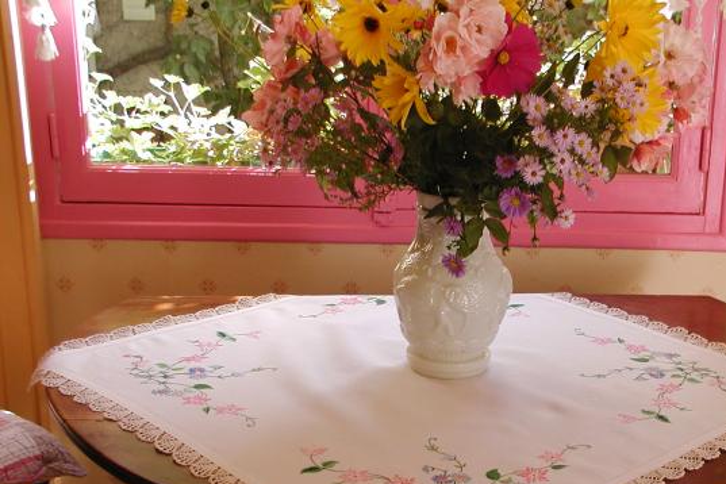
| spatial distance pixel (x=531, y=126) to the white ceramic vase at (x=449, y=300) (m) | 0.3 |
| the white ceramic vase at (x=449, y=300) observed depth (m) | 1.9 |
| true distance the pink zinnia at (x=513, y=64) to pixel (x=135, y=437) (m) | 0.7 |
